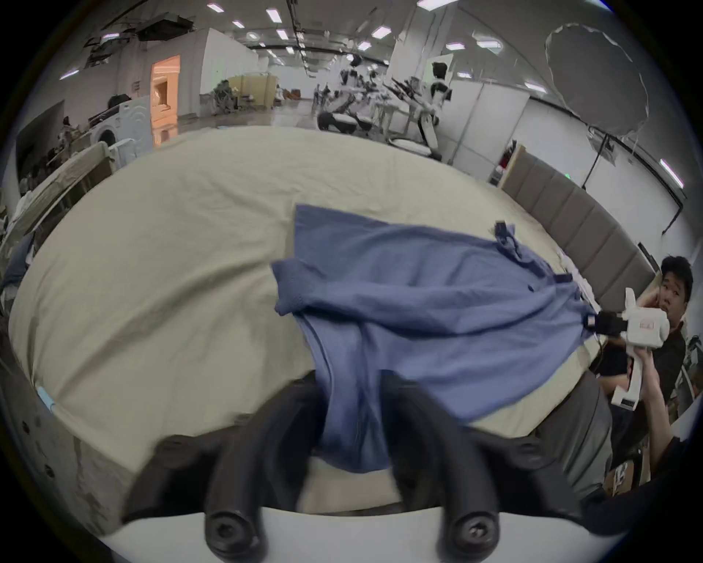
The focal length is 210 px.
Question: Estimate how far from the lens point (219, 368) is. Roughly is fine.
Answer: 131 mm.

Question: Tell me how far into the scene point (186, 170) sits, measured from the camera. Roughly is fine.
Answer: Roughly 333 mm.

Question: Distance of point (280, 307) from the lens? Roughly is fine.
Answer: About 154 mm.

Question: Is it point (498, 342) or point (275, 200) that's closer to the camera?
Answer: Point (498, 342) is nearer.

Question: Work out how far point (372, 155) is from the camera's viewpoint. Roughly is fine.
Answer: I'd estimate 640 mm.

